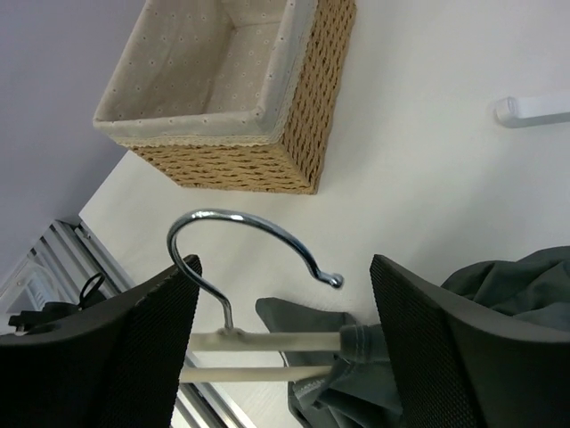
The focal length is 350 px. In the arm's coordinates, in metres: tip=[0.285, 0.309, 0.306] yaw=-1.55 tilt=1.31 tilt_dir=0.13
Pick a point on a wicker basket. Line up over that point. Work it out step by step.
Wicker basket: pixel (276, 155)
Spot straight below the gripper: (385, 331)
Error right in the picture ≈ -0.086 m
Error up in the picture ≈ 0.189 m
Picture right, in the arm's axes = (cos(yaw), sin(yaw)) = (cos(-1.55), sin(-1.55)) = (0.021, -1.000)
Picture up, in the arm's axes = (-sin(yaw), cos(yaw)) = (1.000, 0.021)
Move = error right * picture right + error up * picture up = -0.086 * (0.021, -1.000) + 0.189 * (1.000, 0.021) = (0.187, 0.090) m
Target = tip + move = (0.285, 0.309) + (0.187, 0.090) = (0.472, 0.399) m
Length of the move = sqrt(0.187^2 + 0.090^2) = 0.208 m
Lined up before the move (within 0.02 m)? 0.208 >= 0.02, so no
